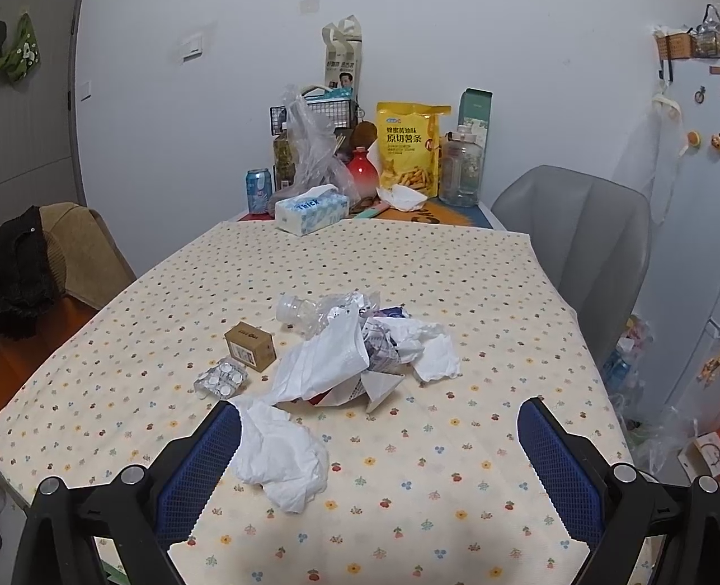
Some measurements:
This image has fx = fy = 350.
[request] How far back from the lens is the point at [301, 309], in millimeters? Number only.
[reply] 370
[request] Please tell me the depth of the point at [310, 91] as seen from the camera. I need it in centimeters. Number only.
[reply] 98.3
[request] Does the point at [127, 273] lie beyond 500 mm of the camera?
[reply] yes
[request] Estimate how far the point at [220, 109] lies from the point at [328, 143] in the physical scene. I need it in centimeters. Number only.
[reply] 64.0
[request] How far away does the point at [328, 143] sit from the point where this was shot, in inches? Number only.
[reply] 31.4
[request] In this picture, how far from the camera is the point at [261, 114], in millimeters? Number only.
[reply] 1097
